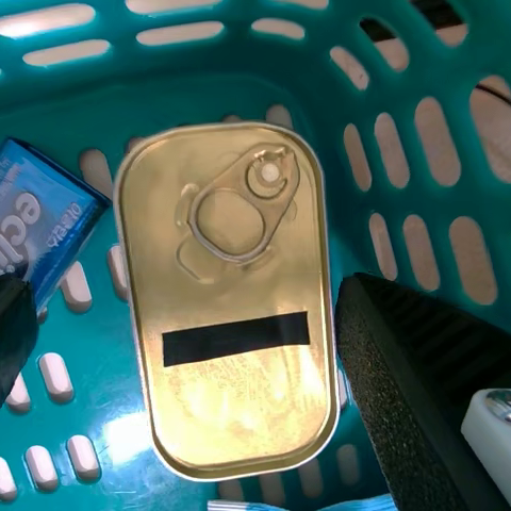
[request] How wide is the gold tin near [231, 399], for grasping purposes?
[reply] around 5.7 cm
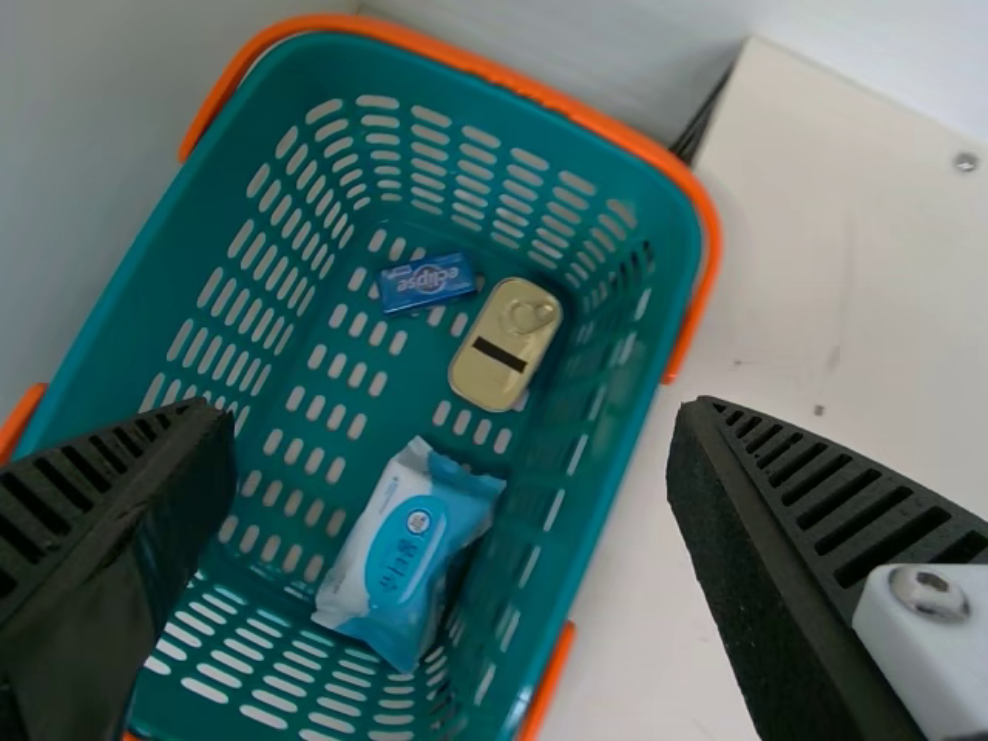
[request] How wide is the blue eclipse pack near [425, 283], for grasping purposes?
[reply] around 3.8 cm
